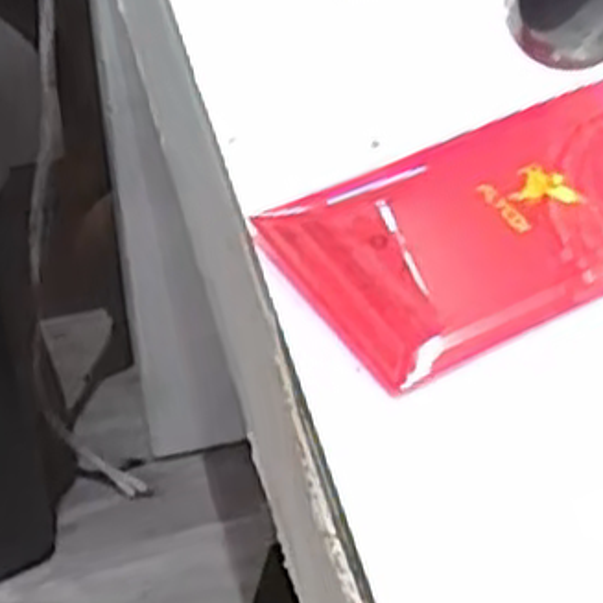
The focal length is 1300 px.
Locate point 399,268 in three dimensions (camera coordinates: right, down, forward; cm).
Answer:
(3.2, -1.1, 43.3)

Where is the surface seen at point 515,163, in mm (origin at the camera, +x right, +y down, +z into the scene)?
(75, -48, 460)

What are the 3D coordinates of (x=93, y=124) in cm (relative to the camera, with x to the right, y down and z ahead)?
(-20.7, -17.6, 128.8)

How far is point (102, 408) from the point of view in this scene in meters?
1.42

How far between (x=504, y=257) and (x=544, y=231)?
0.059ft

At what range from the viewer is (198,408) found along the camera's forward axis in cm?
129.4

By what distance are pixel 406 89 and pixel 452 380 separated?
35.7 centimetres

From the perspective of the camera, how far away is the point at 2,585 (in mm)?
1234

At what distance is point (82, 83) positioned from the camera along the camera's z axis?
1222mm

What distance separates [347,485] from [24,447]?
0.96 metres

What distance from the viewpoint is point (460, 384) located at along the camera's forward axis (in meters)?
0.41

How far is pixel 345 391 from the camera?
407mm

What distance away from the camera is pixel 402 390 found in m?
0.40

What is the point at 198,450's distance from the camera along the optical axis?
4.338ft

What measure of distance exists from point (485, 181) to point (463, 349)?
0.231 feet

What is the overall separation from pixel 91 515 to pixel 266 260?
0.92 m

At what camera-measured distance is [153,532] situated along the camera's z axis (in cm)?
129.2
